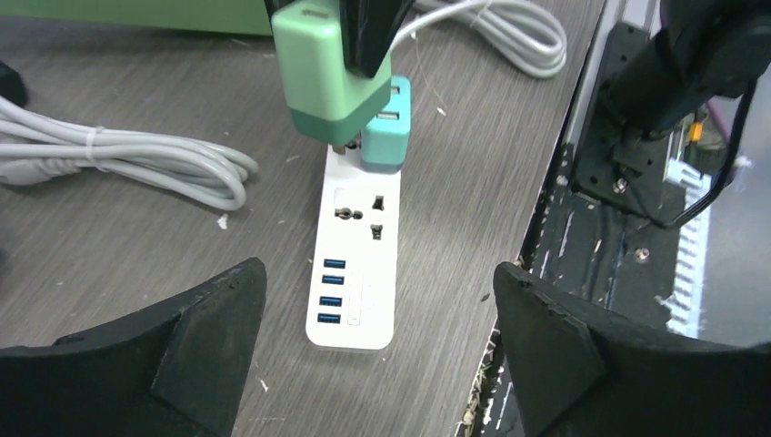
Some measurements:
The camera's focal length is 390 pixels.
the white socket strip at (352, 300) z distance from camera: 22.1 centimeters.
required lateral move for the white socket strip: Left.
